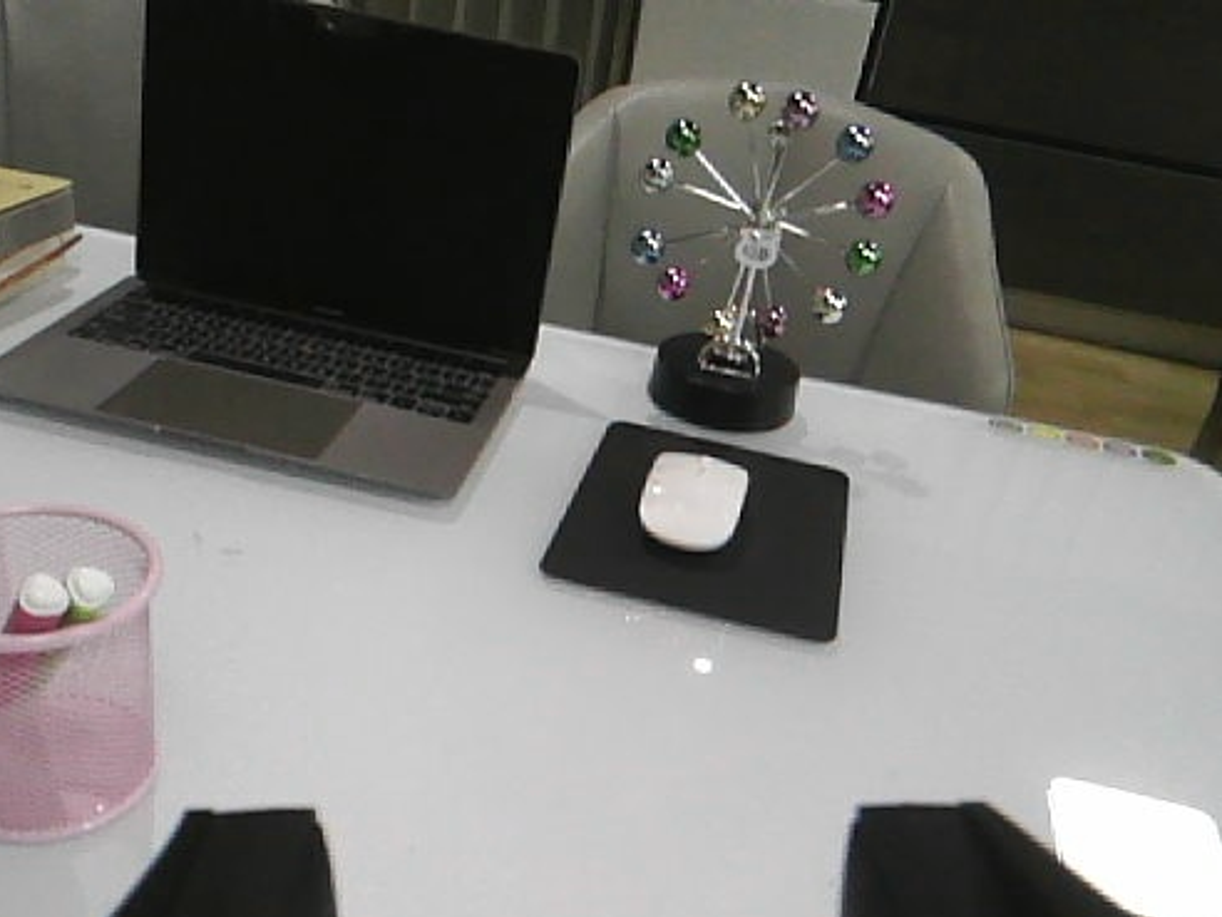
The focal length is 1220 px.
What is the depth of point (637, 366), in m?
0.91
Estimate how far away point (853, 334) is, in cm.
105.2
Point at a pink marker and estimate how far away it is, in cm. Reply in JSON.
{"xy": [38, 610], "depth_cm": 39.6}
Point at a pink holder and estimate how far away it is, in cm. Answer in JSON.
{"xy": [38, 719], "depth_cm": 42.9}
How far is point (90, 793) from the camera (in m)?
0.46
